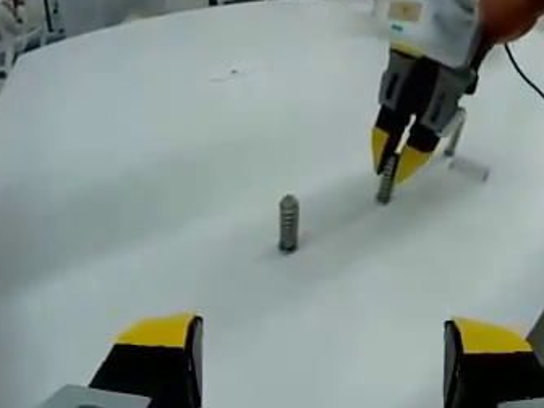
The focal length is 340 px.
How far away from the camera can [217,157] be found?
40.5 cm

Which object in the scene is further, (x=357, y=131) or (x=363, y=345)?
(x=357, y=131)

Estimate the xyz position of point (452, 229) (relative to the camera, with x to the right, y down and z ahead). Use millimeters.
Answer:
(182, 29, 315)

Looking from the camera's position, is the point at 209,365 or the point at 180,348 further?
the point at 209,365

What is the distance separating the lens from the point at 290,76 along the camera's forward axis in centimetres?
57.9

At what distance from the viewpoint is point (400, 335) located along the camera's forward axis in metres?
0.240

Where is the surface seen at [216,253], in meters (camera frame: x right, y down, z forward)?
(-0.051, 0.045, 0.305)

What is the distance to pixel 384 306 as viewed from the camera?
26.0 cm

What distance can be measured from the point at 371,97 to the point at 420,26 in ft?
1.116

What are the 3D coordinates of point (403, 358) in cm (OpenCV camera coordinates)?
(9.3, 11.9, 22.6)

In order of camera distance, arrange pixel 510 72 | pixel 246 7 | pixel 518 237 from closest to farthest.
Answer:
pixel 518 237
pixel 510 72
pixel 246 7

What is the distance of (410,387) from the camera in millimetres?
208

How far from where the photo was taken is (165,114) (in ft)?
1.585

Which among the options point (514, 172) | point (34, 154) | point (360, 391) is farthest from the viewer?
point (34, 154)

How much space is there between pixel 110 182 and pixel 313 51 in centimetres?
51.9

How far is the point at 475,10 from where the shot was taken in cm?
17.3

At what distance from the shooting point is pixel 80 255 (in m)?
0.297

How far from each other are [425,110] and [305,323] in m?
0.208

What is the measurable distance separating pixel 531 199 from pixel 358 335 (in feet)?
0.961

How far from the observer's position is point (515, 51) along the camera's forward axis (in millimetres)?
857

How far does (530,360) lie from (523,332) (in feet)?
0.734

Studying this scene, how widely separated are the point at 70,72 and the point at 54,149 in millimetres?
332

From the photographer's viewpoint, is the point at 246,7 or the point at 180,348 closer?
the point at 180,348
